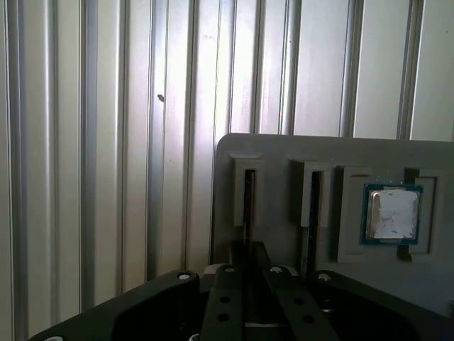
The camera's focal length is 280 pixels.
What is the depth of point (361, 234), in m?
0.166
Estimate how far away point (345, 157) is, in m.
0.168
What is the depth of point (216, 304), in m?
0.088
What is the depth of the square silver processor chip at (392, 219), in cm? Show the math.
Physical span ≈ 3.2 cm
Edges: (390, 241), (395, 188)
Span in pixels = sqrt((395 - 390)^2 + (241 - 188)^2) = 53 px
Depth = focal length * physical span / span in pixels = 280 * 3.2 / 53 = 16.9 cm
